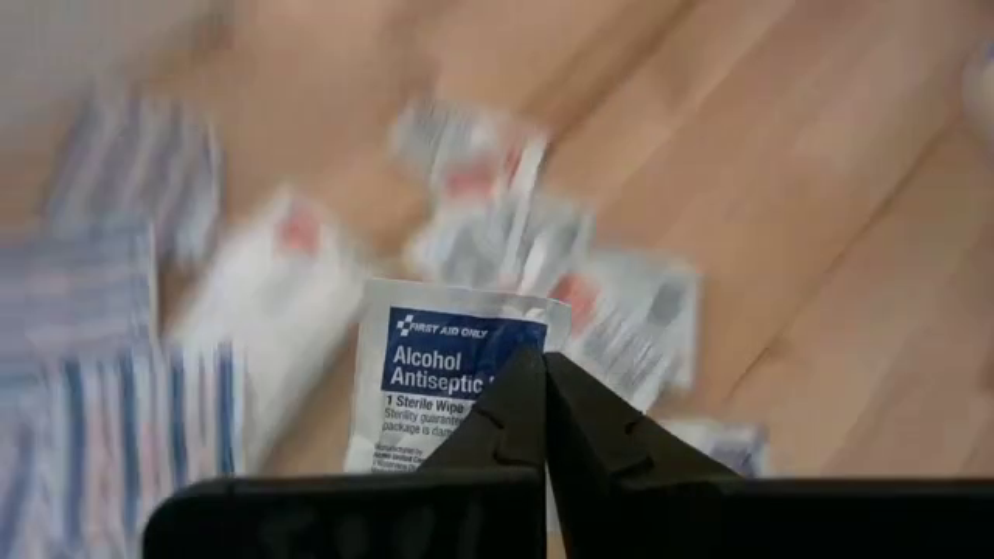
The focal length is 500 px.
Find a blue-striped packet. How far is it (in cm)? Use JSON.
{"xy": [140, 165], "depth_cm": 19.2}
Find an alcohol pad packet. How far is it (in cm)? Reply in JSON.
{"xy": [629, 292], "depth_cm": 19.7}
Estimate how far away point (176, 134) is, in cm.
19.7
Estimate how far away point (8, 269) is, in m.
0.178
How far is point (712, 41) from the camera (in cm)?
23.7
